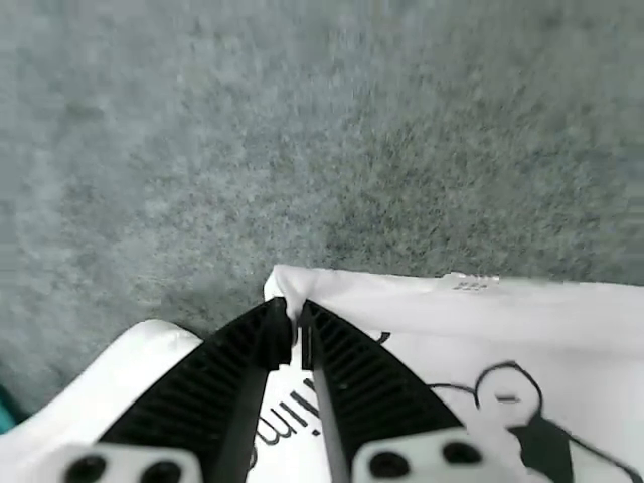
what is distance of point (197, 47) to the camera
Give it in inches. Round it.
7 inches.
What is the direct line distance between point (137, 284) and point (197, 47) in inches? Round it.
4 inches.
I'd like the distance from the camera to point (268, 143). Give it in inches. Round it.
7 inches.
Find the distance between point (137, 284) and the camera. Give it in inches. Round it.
8 inches.
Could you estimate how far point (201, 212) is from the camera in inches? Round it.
7 inches.
